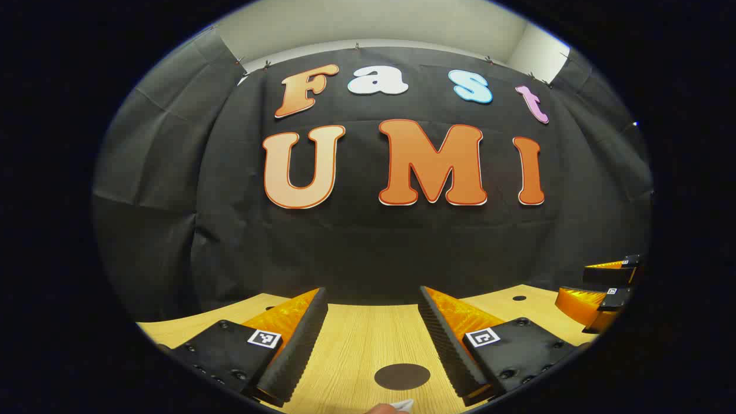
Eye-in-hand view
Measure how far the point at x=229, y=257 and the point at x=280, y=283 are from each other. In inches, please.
8.2

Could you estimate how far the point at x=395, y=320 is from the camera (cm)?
45.4

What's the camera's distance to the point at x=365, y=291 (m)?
0.504

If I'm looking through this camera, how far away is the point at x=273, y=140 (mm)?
504

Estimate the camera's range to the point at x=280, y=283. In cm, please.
49.8

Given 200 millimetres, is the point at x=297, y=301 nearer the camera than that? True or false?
True.

